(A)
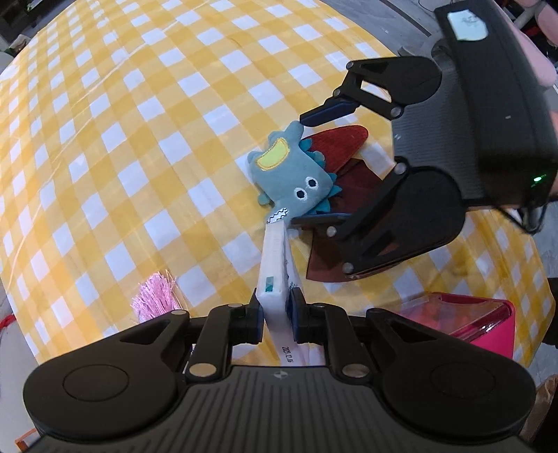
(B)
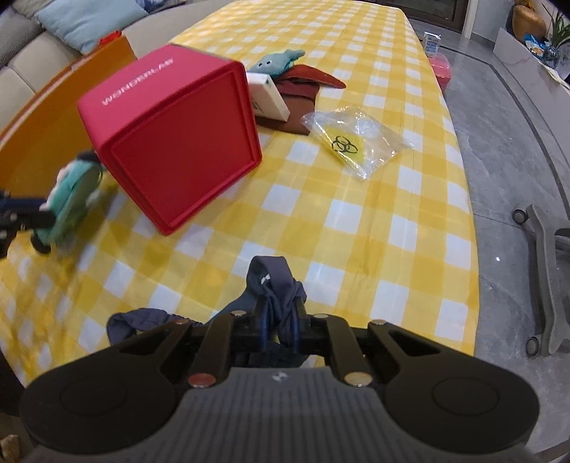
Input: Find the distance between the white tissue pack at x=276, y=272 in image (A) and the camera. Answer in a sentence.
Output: That's 0.131 m.
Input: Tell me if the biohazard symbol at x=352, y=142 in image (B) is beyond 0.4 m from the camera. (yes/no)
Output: no
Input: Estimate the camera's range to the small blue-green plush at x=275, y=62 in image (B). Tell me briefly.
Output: 0.308 m or so.
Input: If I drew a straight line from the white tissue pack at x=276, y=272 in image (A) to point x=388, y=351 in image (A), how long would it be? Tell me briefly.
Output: Somewhere around 0.074 m.
